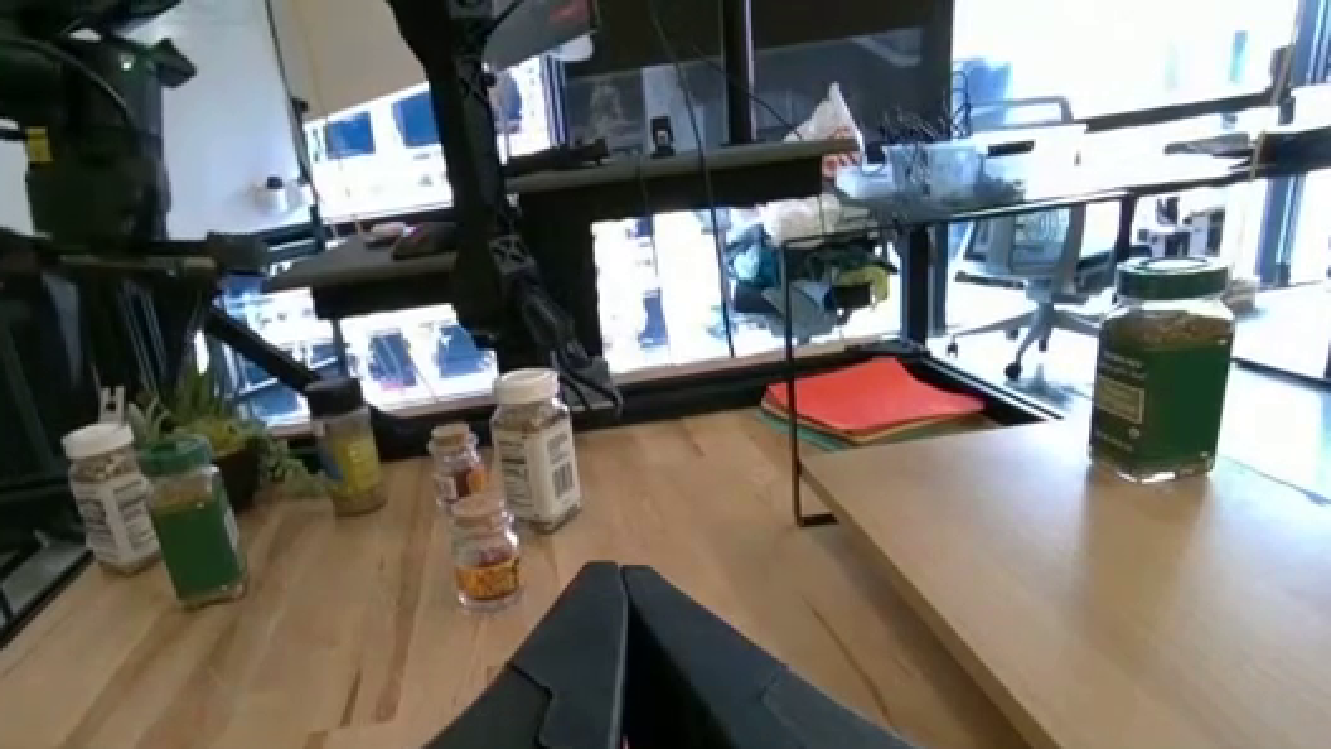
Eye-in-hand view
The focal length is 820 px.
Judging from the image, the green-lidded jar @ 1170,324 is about 11 centimetres long.
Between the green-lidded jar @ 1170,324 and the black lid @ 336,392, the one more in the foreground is the green-lidded jar.
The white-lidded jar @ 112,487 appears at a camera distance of 58 centimetres.
